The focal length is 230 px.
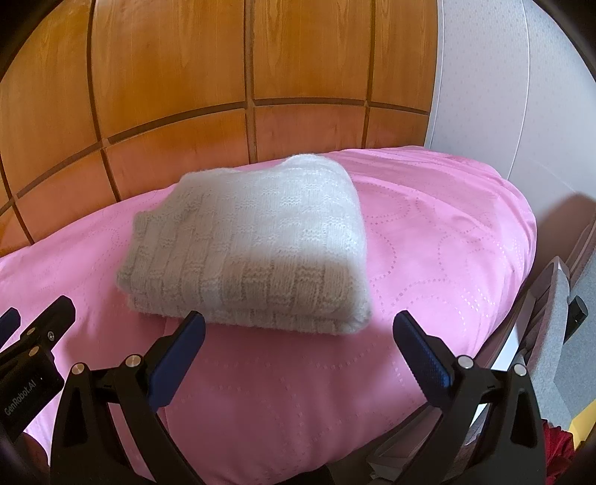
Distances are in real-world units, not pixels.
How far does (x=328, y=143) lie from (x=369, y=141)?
159mm

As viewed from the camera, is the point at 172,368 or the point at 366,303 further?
the point at 366,303

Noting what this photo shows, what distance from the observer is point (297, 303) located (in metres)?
0.139

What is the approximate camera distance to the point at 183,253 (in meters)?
0.164

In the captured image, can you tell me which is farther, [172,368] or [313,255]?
[313,255]

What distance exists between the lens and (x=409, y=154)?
59.3 cm

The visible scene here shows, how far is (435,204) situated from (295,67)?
440mm

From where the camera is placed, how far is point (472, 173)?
0.459 m

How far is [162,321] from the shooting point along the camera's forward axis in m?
0.183

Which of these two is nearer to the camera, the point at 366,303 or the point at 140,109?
the point at 366,303

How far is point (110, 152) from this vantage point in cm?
36.6

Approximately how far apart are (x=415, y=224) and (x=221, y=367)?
0.977ft

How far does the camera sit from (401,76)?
52.1cm

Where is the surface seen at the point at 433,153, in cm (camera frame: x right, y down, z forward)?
(44.1, -30.6, 59.6)

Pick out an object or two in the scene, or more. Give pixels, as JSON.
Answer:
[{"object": "grey chair", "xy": [558, 336]}, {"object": "white wall", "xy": [484, 93]}]

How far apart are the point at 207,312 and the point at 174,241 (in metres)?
0.067

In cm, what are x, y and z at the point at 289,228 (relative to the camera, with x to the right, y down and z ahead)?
(-0.5, -1.5, 17.5)

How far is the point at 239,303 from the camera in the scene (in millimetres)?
143
